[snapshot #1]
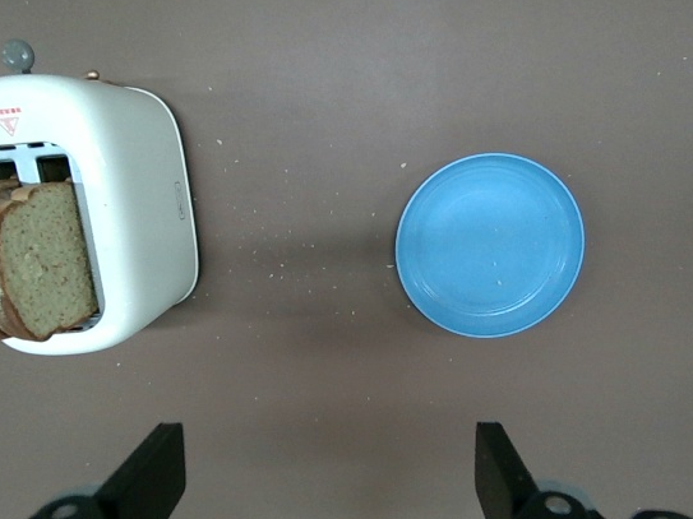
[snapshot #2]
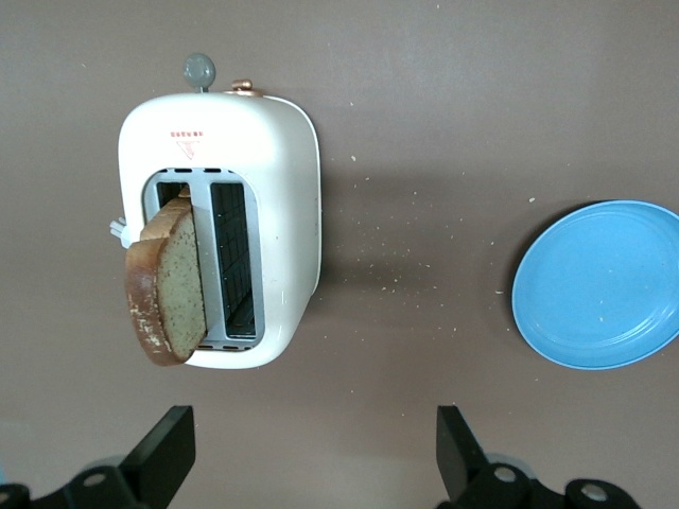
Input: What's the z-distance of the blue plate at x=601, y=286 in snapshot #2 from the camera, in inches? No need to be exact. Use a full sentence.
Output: The z-distance from the camera to the blue plate at x=601, y=286 in snapshot #2 is 18 in.
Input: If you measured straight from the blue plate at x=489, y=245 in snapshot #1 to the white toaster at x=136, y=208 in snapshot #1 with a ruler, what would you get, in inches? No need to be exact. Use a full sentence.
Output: The estimated distance from the white toaster at x=136, y=208 in snapshot #1 to the blue plate at x=489, y=245 in snapshot #1 is 14 in.
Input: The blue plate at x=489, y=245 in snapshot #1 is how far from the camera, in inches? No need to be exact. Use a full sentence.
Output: Along the camera's viewing axis, the blue plate at x=489, y=245 in snapshot #1 is 21 in out.
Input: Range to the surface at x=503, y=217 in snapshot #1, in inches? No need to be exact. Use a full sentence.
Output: In camera coordinates, the surface at x=503, y=217 in snapshot #1 has a depth of 21 in.
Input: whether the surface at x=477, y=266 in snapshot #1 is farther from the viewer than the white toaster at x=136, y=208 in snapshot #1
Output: yep
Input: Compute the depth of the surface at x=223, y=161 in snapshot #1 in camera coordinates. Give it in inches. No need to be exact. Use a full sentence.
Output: The surface at x=223, y=161 in snapshot #1 is at a depth of 21 in.
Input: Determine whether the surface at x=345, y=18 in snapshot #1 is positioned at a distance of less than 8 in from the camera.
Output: nope
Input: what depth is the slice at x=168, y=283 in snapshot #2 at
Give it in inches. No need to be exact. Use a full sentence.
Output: The slice at x=168, y=283 in snapshot #2 has a depth from the camera of 10 in.
